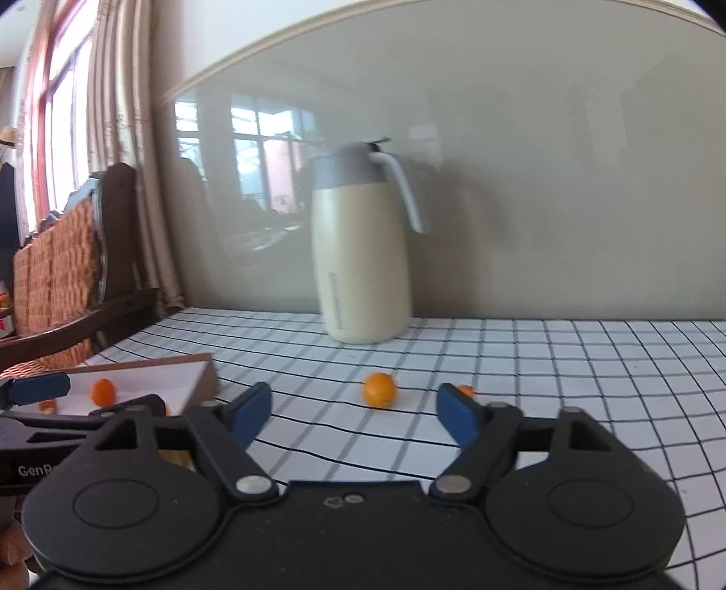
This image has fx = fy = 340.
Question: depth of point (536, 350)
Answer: Around 38.1 cm.

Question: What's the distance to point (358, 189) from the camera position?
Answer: Estimated at 41.1 cm.

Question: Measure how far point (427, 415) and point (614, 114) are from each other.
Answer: The distance is about 50.8 cm.

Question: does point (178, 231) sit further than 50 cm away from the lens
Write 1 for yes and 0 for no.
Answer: 1

